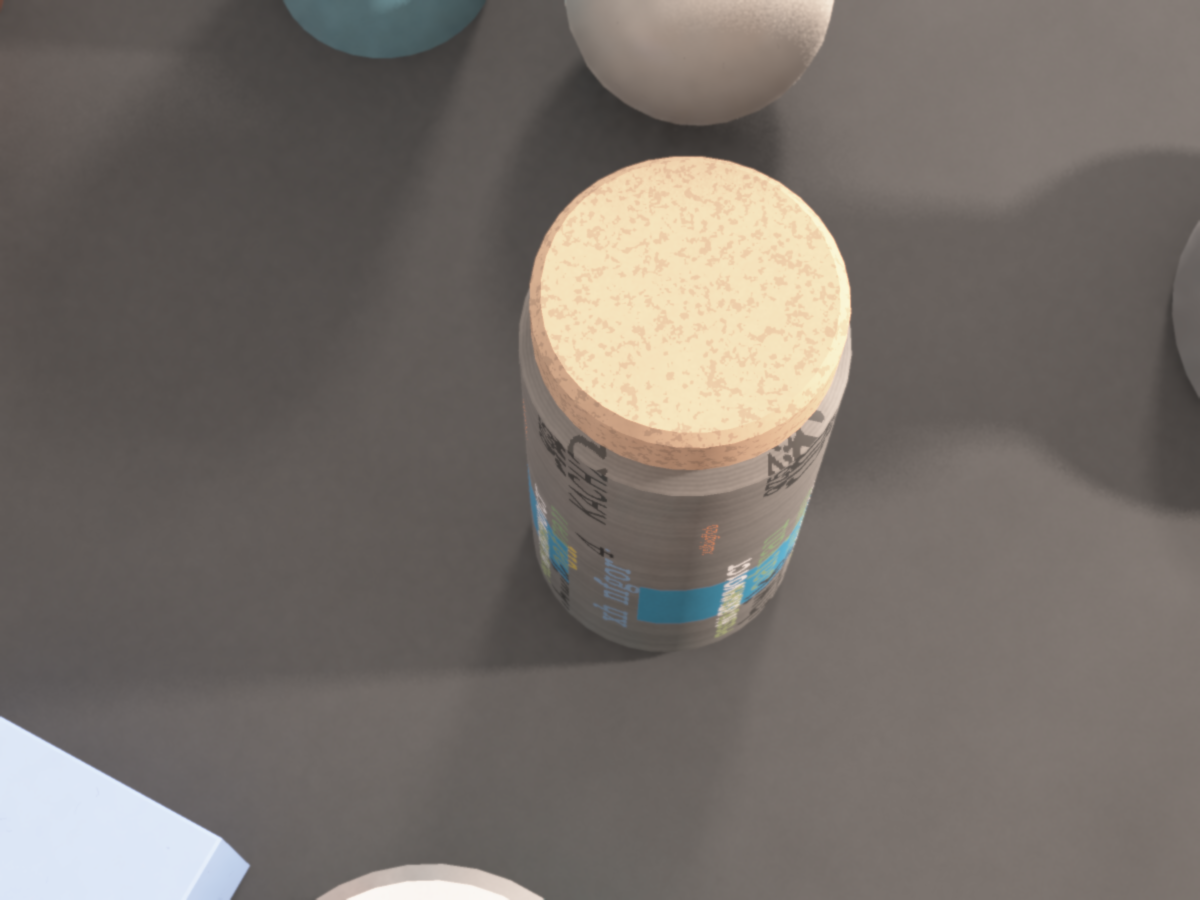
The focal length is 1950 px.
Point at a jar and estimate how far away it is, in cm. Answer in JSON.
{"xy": [678, 396], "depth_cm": 33.7}
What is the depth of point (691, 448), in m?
0.336
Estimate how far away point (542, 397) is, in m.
0.356
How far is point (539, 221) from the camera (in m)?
0.499
